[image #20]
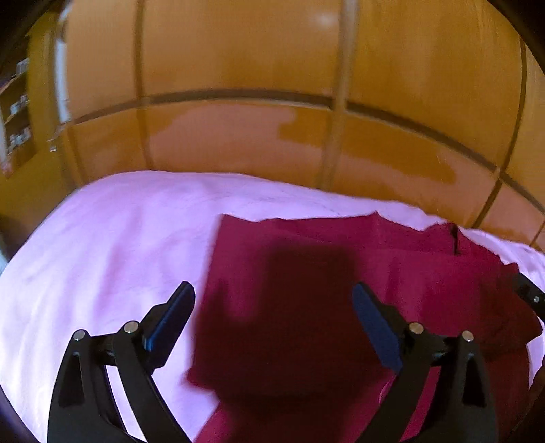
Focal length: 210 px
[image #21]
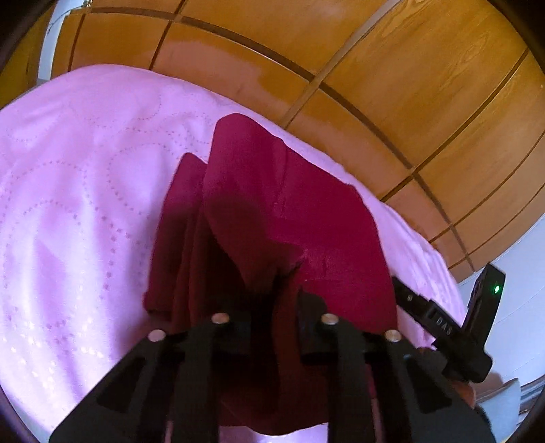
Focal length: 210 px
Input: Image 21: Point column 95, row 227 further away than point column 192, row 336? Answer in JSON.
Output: {"result": true}
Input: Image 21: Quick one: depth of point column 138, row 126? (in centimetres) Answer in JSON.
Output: {"result_cm": 20.5}
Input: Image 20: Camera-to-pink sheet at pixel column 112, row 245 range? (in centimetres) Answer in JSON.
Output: {"result_cm": 19.7}
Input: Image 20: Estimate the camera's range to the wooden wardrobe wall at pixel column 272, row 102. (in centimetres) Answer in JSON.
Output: {"result_cm": 28.9}
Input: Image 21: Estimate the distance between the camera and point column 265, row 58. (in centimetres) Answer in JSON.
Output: {"result_cm": 35.5}
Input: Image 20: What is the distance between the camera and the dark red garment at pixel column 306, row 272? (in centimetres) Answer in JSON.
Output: {"result_cm": 18.8}
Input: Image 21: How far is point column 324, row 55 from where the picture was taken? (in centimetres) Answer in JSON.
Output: {"result_cm": 33.1}
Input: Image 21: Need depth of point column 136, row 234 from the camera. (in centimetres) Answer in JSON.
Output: {"result_cm": 15.2}
